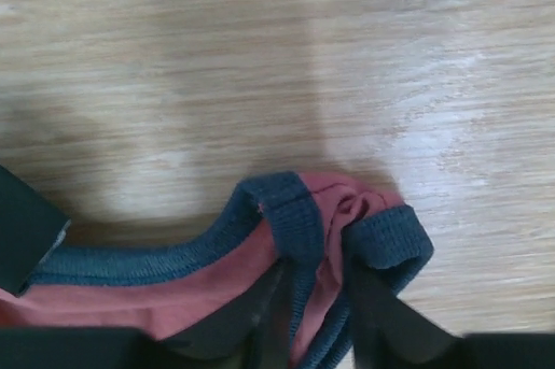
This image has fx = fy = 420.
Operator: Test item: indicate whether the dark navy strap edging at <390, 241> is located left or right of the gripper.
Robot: right
